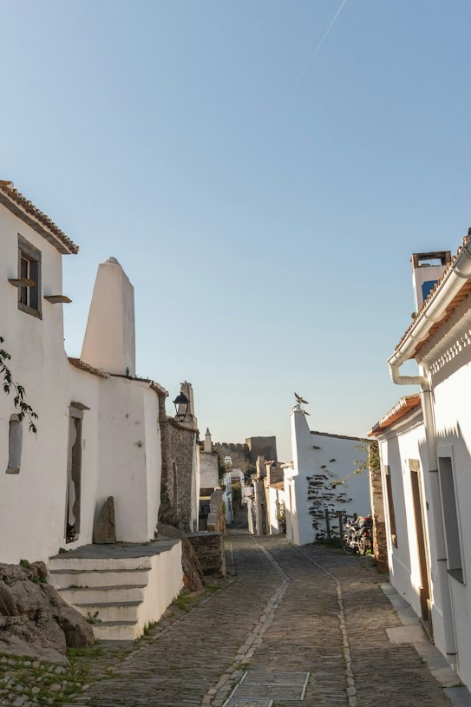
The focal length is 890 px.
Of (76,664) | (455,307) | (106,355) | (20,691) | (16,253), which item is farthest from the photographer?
(106,355)

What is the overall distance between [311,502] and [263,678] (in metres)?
24.4

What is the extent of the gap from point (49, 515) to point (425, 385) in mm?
7033

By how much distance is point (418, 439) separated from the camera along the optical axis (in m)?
11.9

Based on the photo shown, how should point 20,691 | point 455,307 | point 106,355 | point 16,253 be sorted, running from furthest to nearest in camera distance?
point 106,355 → point 16,253 → point 20,691 → point 455,307

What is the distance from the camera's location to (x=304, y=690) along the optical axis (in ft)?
31.9

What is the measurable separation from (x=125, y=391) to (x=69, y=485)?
2.91 m

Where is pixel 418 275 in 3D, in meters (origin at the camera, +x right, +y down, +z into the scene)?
(2.44, -1.05, 11.92)

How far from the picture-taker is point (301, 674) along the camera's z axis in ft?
35.0

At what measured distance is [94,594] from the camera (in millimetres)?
13880

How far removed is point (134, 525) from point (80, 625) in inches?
214

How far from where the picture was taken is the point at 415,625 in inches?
535

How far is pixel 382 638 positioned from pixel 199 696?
13.6ft

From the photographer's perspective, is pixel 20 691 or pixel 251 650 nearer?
pixel 20 691

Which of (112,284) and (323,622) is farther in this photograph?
(112,284)

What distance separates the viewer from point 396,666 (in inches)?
424

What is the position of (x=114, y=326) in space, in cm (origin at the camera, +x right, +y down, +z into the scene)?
(-277, -62, 2018)

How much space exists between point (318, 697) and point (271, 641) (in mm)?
3769

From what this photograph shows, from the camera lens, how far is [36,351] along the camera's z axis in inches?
552

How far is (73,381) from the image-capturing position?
16.3 m

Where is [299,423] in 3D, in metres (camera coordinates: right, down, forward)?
(2.52, 2.72, 35.75)

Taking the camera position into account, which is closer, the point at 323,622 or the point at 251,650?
the point at 251,650

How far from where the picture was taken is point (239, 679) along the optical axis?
10355mm
